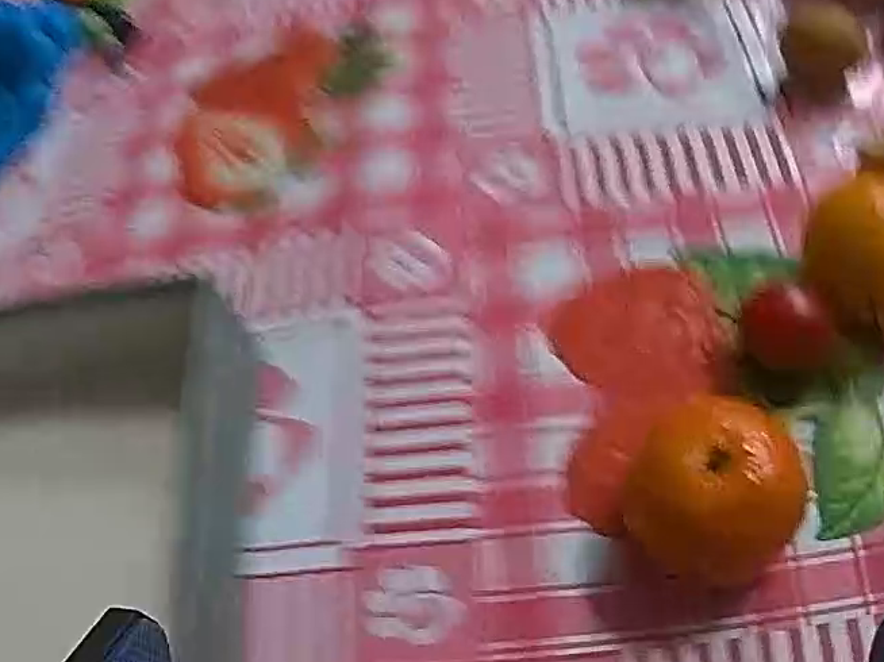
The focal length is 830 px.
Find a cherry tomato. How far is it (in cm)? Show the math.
Position in the image: (788, 333)
Edges: (789, 281), (789, 372)
Apparent size = 372 - 281 = 91 px
Real size ~ 2.1 cm
Depth = focal length * real size / apparent size = 830 * 2.1 / 91 = 19.2 cm
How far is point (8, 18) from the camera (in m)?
0.280
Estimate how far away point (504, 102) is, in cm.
24.9
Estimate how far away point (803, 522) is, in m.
0.174
